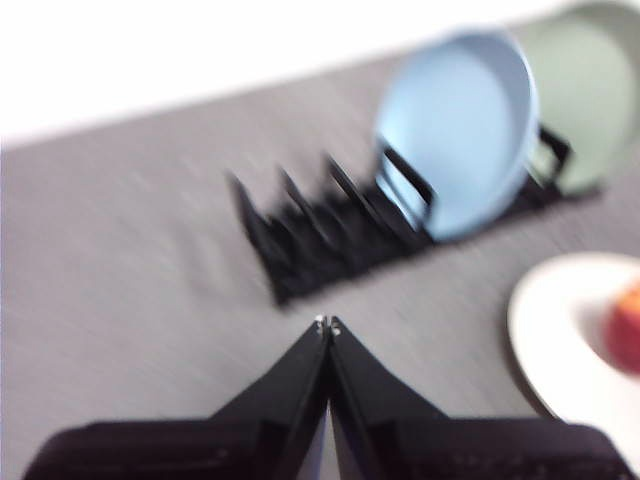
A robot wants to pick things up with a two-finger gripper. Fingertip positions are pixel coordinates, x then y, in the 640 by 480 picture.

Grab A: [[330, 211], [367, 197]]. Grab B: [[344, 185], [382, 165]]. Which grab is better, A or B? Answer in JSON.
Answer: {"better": "A", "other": "finger_hits_object"}

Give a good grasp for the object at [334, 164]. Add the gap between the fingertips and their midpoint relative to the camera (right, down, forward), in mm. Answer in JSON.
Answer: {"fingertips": [[323, 179], [370, 223]], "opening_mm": 90, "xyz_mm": [19, -43, 484]}

